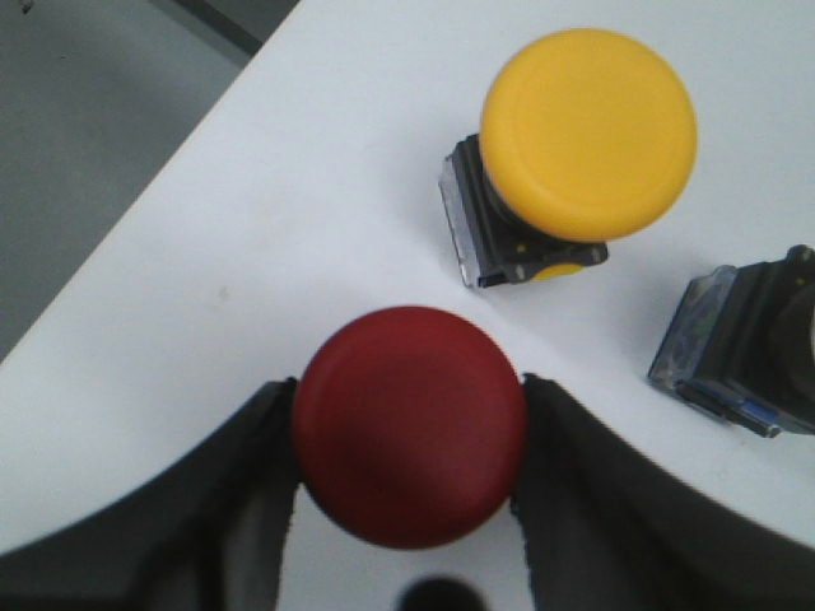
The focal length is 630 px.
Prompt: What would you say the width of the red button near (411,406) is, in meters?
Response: 0.037

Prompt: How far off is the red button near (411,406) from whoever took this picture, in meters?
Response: 0.099

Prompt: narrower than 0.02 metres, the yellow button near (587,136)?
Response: no

